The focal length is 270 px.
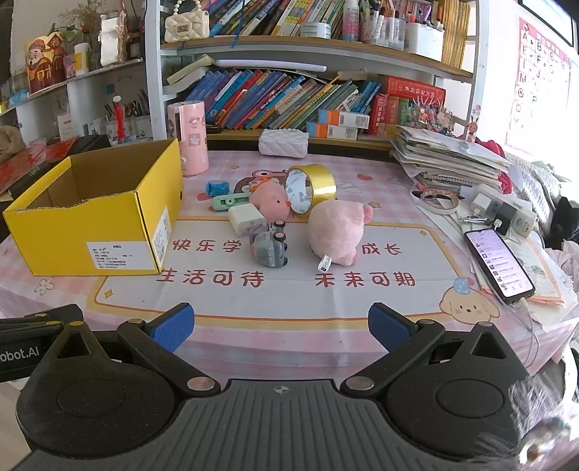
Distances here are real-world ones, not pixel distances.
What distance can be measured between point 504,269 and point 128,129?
1.149 metres

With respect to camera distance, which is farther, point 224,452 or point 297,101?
point 297,101

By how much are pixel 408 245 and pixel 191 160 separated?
461 millimetres

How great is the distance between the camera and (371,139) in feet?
2.379

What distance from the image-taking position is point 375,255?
0.364 meters

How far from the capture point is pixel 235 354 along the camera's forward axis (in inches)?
9.40

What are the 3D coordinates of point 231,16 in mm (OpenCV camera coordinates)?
(-137, -615, 544)

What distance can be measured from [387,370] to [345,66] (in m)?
0.909

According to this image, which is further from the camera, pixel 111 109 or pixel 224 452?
pixel 111 109

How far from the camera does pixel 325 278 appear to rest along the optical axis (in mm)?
325

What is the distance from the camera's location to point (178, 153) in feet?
1.380

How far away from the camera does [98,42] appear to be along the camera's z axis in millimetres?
590

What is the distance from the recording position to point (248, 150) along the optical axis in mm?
742

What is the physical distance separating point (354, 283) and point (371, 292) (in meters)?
0.025

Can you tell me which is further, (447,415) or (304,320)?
(304,320)

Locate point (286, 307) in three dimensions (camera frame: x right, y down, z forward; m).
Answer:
(0.006, 0.073, 0.287)

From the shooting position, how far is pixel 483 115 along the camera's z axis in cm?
83.1
